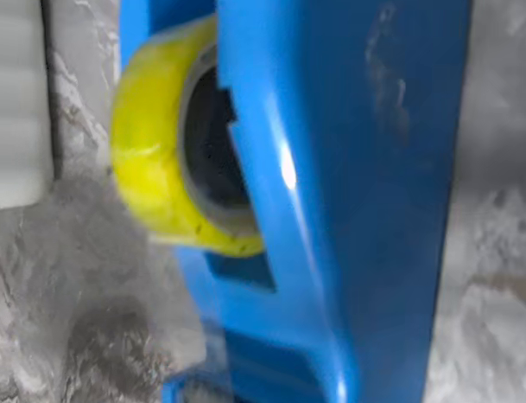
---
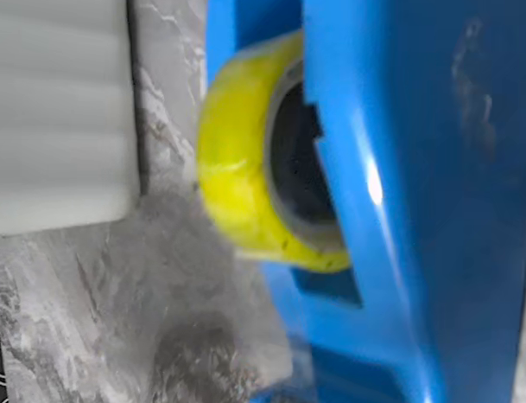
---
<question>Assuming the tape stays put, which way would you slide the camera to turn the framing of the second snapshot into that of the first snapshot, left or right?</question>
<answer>Right.</answer>
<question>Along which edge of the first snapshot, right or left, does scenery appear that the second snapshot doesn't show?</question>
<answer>Right.</answer>
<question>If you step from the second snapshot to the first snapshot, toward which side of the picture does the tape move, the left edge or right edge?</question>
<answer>Left edge.</answer>
